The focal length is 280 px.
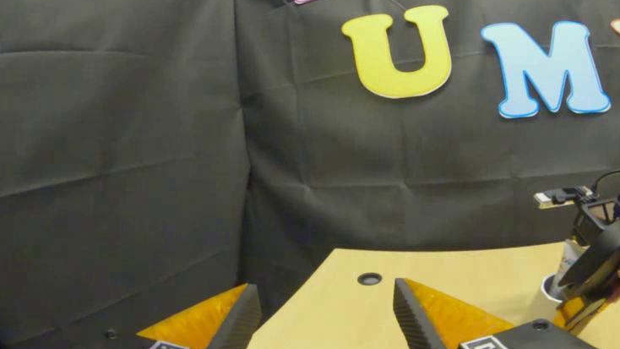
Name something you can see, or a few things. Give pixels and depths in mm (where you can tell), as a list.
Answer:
- black cloth wall (122, 133): 767 mm
- cup (554, 288)

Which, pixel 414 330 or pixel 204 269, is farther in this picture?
pixel 204 269

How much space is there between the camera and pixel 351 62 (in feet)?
3.08

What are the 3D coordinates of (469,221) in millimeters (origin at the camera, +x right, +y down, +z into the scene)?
(531, 189, 778)

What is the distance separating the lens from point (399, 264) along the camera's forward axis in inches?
28.37

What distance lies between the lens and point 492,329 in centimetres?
7.3

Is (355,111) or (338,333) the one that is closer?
(338,333)

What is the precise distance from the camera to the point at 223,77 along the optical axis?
45.48 inches

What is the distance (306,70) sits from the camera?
1044mm

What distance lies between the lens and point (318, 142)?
105.4 centimetres

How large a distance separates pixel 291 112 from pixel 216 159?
0.39m

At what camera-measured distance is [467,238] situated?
78.2 cm

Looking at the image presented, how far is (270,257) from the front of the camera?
4.116ft

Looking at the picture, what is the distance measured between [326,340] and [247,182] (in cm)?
92.5

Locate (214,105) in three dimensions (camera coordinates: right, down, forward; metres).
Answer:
(-0.432, -0.345, 1.110)

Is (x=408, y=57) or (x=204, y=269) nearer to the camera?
(x=408, y=57)

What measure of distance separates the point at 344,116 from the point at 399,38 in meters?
0.41

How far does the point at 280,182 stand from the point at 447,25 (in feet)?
3.25
